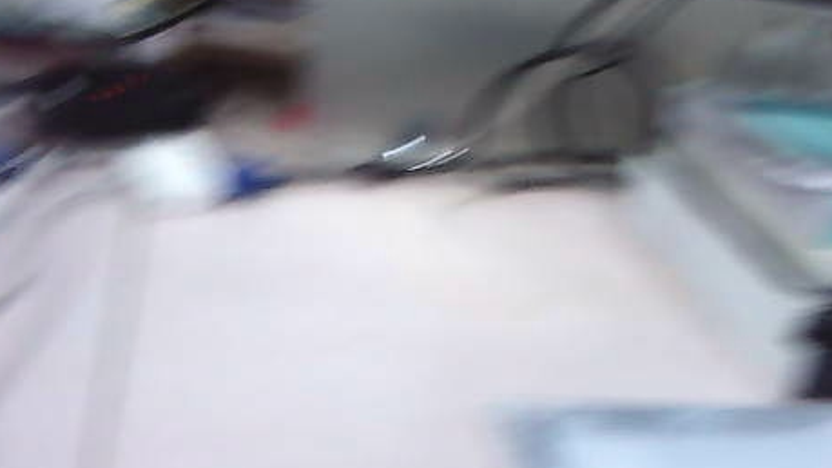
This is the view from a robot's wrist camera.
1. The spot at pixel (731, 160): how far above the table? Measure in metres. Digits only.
0.077
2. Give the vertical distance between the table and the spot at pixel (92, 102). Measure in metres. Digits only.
0.029
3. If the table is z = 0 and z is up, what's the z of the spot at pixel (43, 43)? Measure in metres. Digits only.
0.045
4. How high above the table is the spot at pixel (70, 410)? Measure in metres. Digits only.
0.000
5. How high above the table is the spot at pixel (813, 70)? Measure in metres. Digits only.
0.112
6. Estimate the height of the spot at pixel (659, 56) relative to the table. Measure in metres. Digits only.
0.102
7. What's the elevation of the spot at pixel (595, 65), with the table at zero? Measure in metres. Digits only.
0.087
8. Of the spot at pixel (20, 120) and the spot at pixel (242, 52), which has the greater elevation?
spot at pixel (242, 52)
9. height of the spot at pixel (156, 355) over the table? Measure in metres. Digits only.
0.000
